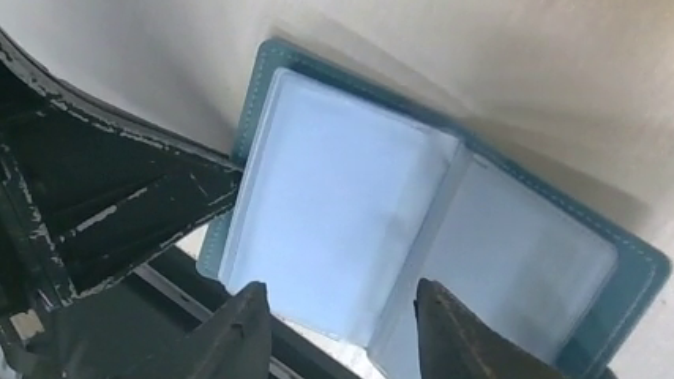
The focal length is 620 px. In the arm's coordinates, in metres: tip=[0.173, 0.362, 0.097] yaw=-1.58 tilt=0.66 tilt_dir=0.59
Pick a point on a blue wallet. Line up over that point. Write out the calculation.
Blue wallet: at (370, 195)
Going straight down, the gripper lands at: (431, 202)
Offset right in the picture ≈ -0.022 m
Offset up in the picture ≈ 0.001 m
Picture right, in the arm's axes = (cos(yaw), sin(yaw)) = (cos(-1.58), sin(-1.58)) = (-0.009, -1.000)
Picture up, in the arm's axes = (-sin(yaw), cos(yaw)) = (1.000, -0.009)
Move = offset right × picture right + offset up × picture up = -0.022 × (-0.009, -1.000) + 0.001 × (1.000, -0.009) = (0.001, 0.022) m
Goal = tip + move = (0.173, 0.362) + (0.001, 0.022) = (0.174, 0.384) m
Length of the move = √(0.001² + 0.022²) = 0.022 m
Lined up before moving (within 0.02 m)? 0.022 ≥ 0.02, so no
